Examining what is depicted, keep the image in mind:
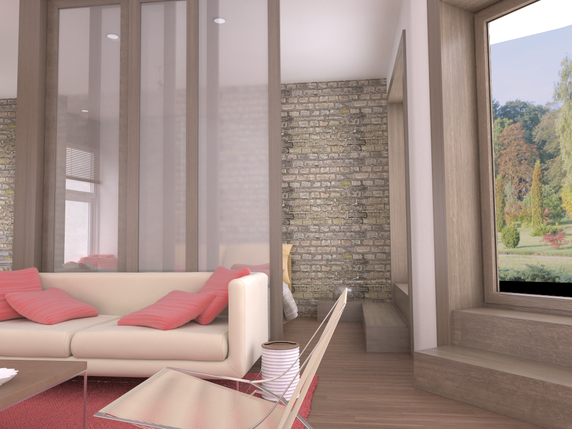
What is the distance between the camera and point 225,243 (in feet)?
13.3

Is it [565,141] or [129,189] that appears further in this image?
[129,189]

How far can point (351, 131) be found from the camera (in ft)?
22.4

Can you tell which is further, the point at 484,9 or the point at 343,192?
the point at 343,192

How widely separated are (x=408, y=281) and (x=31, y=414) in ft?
9.84

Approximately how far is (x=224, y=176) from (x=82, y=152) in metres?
1.34

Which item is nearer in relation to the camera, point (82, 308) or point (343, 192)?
point (82, 308)

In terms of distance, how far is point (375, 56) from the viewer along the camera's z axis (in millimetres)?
6020

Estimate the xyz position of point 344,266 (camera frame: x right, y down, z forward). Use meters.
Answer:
(0.79, 0.71, 6.71)

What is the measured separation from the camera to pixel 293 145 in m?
6.91

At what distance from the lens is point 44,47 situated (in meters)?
4.43

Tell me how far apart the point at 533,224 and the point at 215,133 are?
2510 mm

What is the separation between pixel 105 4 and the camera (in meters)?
4.41

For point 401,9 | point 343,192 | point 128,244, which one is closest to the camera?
point 128,244

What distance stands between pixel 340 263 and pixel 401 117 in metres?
2.08

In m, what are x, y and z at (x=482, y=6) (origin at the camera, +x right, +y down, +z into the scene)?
(1.50, -1.59, 3.79)

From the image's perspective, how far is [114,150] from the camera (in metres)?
4.33

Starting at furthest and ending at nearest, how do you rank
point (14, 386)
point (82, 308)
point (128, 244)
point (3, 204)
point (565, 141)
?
point (3, 204), point (128, 244), point (82, 308), point (565, 141), point (14, 386)

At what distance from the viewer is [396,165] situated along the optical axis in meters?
6.27

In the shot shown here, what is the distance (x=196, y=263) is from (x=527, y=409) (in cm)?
254

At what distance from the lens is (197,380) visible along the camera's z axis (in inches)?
88.2

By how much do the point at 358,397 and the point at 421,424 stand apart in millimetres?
549

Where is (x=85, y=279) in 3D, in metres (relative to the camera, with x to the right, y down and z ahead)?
(-1.58, 0.51, 3.92)
